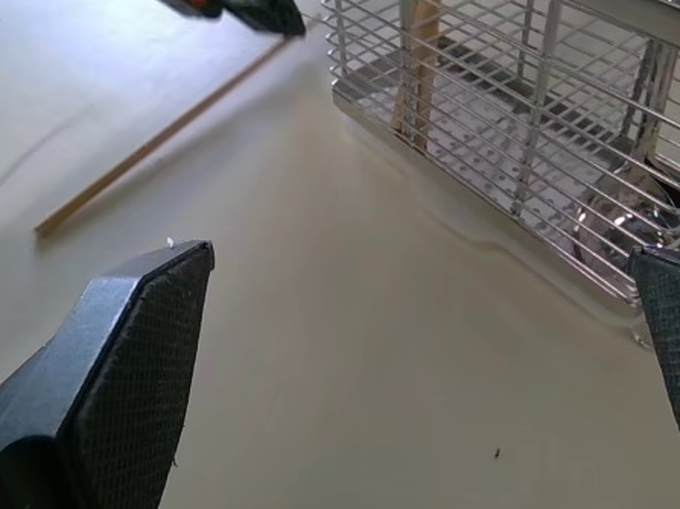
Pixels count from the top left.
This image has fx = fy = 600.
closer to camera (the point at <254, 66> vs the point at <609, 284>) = The point at <609, 284>.
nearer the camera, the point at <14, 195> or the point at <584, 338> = The point at <584, 338>.
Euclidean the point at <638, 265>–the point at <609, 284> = 16.6 cm.
